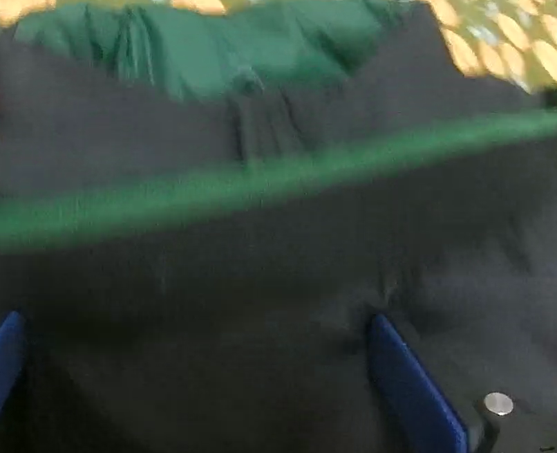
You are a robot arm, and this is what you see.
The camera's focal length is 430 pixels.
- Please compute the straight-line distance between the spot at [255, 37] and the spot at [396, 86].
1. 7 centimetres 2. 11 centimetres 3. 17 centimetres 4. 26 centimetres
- 1
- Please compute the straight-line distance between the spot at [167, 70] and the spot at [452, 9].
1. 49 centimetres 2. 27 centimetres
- 2
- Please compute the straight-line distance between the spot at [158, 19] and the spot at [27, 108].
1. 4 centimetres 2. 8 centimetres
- 2
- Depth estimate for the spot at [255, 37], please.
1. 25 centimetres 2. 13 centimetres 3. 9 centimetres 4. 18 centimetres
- 4
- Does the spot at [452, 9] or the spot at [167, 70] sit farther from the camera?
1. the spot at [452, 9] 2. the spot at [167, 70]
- 1
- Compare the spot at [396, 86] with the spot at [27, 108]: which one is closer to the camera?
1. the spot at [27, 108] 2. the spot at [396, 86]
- 1
